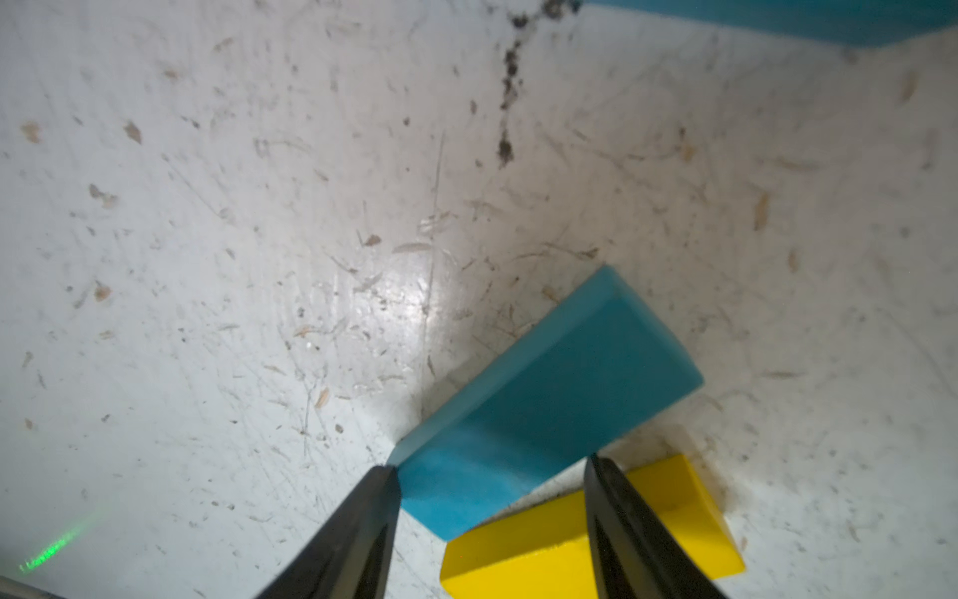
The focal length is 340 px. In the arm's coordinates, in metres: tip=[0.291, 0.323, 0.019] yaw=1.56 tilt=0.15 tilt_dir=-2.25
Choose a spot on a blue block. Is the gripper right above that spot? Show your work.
Blue block: at (510, 433)
Going straight down, the gripper lands at: (482, 479)
Offset right in the image ≈ 0.008 m
Offset up in the image ≈ 0.017 m
Image right, in the arm's axes = (cos(yaw), sin(yaw)) = (cos(1.56), sin(1.56)) = (0.011, 1.000)
Image up, in the arm's axes = (-sin(yaw), cos(yaw)) = (-1.000, 0.011)
Move = offset right · image right + offset up · image up = 0.008 · (0.011, 1.000) + 0.017 · (-1.000, 0.011) = (-0.017, 0.008) m
Target = tip + move = (0.291, 0.323) + (-0.017, 0.008) = (0.274, 0.331) m
Distance to move = √((-0.017)² + 0.008²) = 0.019 m
Lined up (within 0.02 m)? 0.019 < 0.02, so yes
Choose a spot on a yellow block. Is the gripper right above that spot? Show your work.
Yellow block: at (524, 556)
Going straight down, the gripper lands at: (482, 479)
Offset right in the image ≈ 0.013 m
Offset up in the image ≈ -0.030 m
Image right, in the arm's axes = (cos(yaw), sin(yaw)) = (cos(1.56), sin(1.56)) = (0.011, 1.000)
Image up, in the arm's axes = (-sin(yaw), cos(yaw)) = (-1.000, 0.011)
Move = offset right · image right + offset up · image up = 0.013 · (0.011, 1.000) + (-0.030) · (-1.000, 0.011) = (0.030, 0.013) m
Target = tip + move = (0.291, 0.323) + (0.030, 0.013) = (0.321, 0.336) m
Distance to move = √(0.030² + 0.013²) = 0.033 m
Lined up (within 0.02 m)? 0.033 ≥ 0.02, so no
